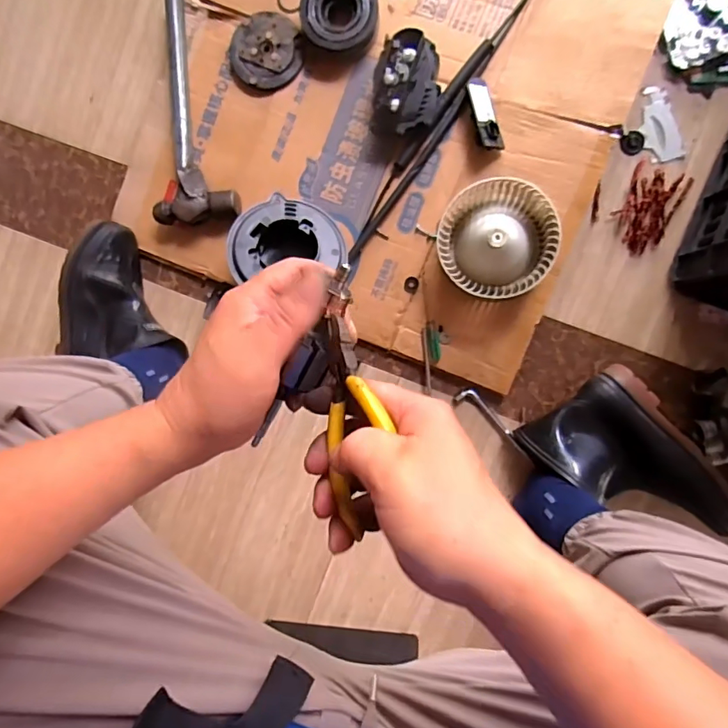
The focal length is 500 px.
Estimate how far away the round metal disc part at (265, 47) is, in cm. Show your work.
Endpoints: (265, 11), (265, 92)
Real size ≈ 11.5 cm
Size in the image = 92 − 11 = 81 px
Distance from the camera = focal length × real size / size in the image = 500 × 11.5 / 81 = 71.0 cm
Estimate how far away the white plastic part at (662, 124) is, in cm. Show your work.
Endpoints: (646, 87), (668, 162)
Real size ≈ 10.3 cm
Size in the image = √((668 − 646)² + (162 − 87)²) = 78 px
Distance from the camera = focal length × real size / size in the image = 500 × 10.3 / 78 = 66.0 cm
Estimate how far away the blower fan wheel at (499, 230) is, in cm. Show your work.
Endpoints: (435, 238), (561, 238)
Real size ≈ 16.1 cm
Size in the image = 561 − 435 = 126 px
Distance from the camera = focal length × real size / size in the image = 500 × 16.1 / 126 = 63.9 cm
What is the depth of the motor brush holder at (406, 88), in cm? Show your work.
Endpoints: (404, 28), (404, 134)
Real size ≈ 14.2 cm
Size in the image = 134 − 28 = 106 px
Distance from the camera = focal length × real size / size in the image = 500 × 14.2 / 106 = 67.0 cm
